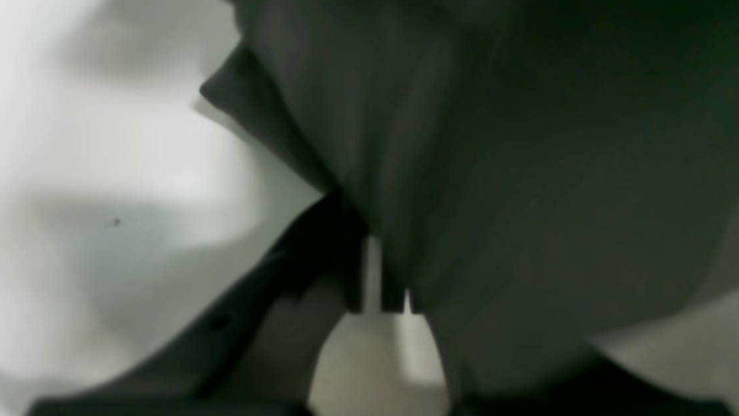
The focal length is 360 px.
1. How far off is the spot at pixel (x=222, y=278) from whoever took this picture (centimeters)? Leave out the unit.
12.0
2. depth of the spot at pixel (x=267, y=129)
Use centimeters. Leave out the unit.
11.8
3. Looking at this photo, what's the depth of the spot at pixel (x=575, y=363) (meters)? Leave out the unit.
0.053
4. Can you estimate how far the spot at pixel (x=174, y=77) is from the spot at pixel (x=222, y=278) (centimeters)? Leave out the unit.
6.8
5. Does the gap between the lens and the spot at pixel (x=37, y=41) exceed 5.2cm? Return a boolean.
True
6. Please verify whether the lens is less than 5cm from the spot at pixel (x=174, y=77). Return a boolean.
False
